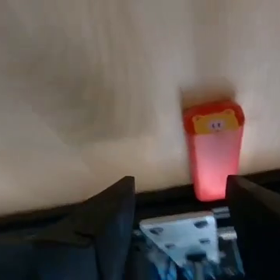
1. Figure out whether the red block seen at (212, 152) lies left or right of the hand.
Right.
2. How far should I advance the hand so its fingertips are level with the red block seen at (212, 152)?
0.5 centimeters.
